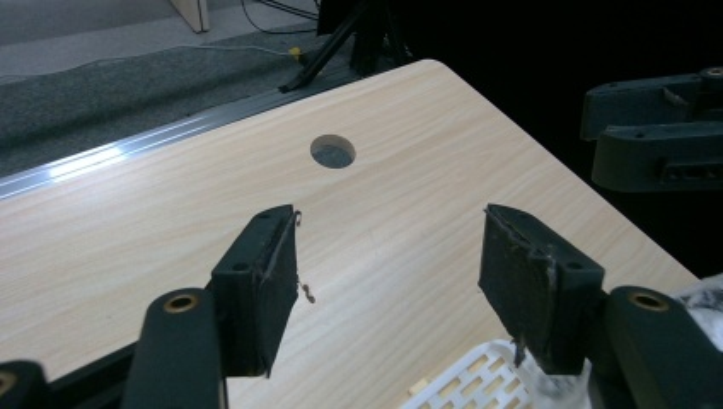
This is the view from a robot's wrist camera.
> What's the range from the camera to the spot at pixel <456, 198>? No need to be exact. Reply in plain English.
The spot at pixel <456, 198> has a depth from the camera of 0.40 m.
> Determine whether the spot at pixel <200, 213> is positioned at a distance of less than 0.2 m from the camera. (yes/no)
No
> For this image, determine the depth of the spot at pixel <323, 62>. No need to be exact. Reply in plain English.
The camera's distance to the spot at pixel <323, 62> comes out to 1.33 m.
> Report the depth value at the spot at pixel <45, 201>. No need to be exact. Reply in plain English.
From the look of it, the spot at pixel <45, 201> is 0.30 m from the camera.
> Now determine: the spot at pixel <387, 29> or the spot at pixel <241, 297>, which is farther from the camera? Reply in plain English.
Between the spot at pixel <241, 297> and the spot at pixel <387, 29>, the one that lies farther from the camera is the spot at pixel <387, 29>.
> Give the 3D distance separating the spot at pixel <45, 201> and the spot at pixel <200, 213>. No need to be exact. Reply in plain English.
Between the spot at pixel <45, 201> and the spot at pixel <200, 213>, the distance is 0.12 m.
> What's the distance to the spot at pixel <145, 104> from the camera position? No need to be exact. Reply in plain English.
Along the camera's viewing axis, the spot at pixel <145, 104> is 1.19 m out.
